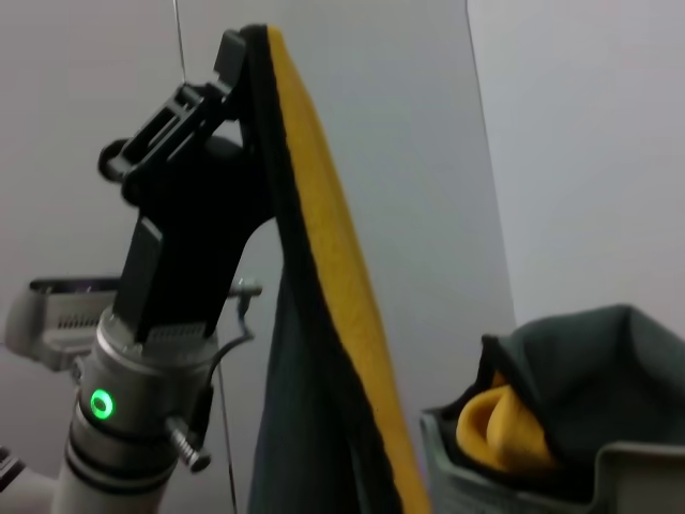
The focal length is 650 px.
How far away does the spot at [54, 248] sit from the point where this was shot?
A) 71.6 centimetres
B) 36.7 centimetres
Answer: A
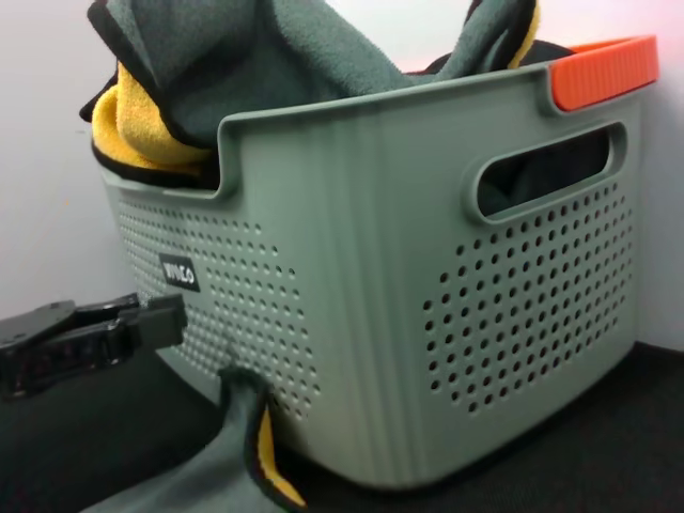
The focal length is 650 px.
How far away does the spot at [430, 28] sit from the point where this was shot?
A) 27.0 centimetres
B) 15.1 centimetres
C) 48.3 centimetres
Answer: C
